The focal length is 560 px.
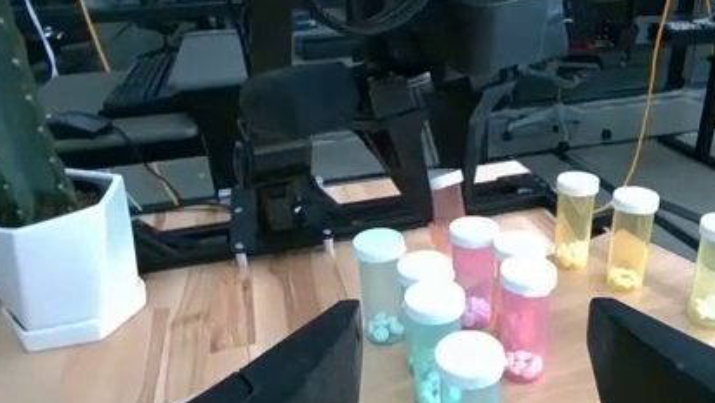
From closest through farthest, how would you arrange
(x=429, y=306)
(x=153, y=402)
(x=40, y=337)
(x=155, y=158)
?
(x=429, y=306) → (x=153, y=402) → (x=40, y=337) → (x=155, y=158)

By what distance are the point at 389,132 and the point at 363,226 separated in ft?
1.453

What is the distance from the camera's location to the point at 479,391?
20.1 cm

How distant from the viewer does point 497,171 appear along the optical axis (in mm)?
880

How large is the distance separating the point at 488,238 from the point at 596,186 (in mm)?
100

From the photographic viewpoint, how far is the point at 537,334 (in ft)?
0.868

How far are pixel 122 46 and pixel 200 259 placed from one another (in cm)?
334.4

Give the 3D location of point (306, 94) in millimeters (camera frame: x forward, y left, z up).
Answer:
(300, 25, 55)

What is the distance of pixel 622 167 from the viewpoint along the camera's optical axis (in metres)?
2.997

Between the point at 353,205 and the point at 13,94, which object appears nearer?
the point at 13,94

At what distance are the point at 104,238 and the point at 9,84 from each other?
15.3 centimetres

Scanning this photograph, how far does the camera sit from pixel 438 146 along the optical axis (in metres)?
0.336

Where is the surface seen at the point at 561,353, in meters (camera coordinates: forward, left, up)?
(0.288, -0.110, -0.082)

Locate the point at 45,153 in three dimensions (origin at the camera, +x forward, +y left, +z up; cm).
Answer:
(55.2, 28.0, 4.3)

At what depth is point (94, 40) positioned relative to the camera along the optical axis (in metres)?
3.596

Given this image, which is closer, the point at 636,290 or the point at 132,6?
the point at 636,290

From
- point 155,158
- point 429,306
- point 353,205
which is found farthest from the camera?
point 155,158

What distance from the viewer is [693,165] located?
294.6 cm

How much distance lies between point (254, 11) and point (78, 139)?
0.599 meters

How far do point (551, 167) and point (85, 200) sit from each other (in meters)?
2.849

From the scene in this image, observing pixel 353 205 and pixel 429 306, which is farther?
pixel 353 205

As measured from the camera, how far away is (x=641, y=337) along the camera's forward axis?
0.261ft

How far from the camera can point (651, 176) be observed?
2.872m
